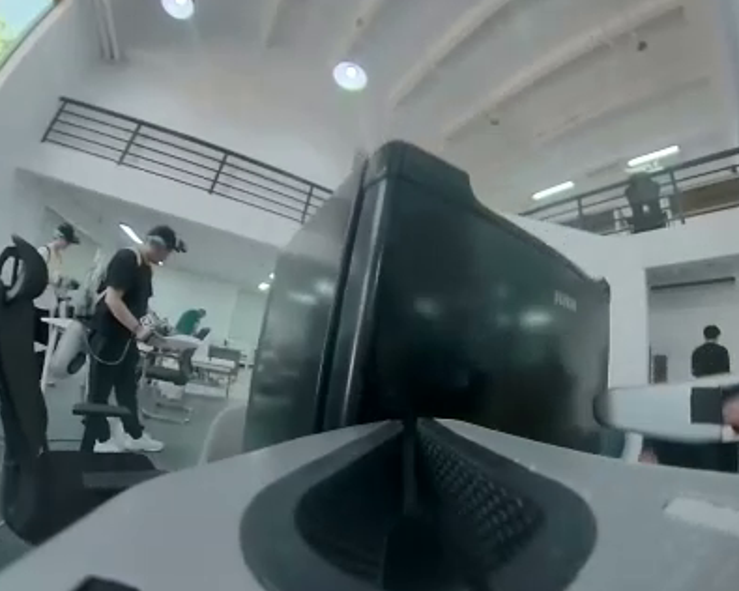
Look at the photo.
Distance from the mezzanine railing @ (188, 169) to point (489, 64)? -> roughly 555 centimetres
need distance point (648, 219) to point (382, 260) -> Around 465 centimetres, point to point.
